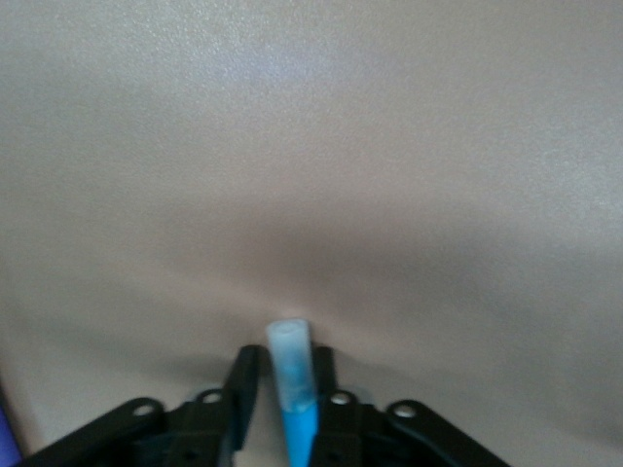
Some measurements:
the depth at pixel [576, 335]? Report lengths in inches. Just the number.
6.0
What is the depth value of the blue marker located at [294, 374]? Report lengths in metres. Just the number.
0.149
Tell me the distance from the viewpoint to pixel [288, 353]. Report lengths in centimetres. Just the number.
14.7
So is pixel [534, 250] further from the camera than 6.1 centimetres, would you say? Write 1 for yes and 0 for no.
1
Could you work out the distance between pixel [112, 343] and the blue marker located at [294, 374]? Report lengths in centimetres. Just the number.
7.8
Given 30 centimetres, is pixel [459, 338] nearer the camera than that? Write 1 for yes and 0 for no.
1
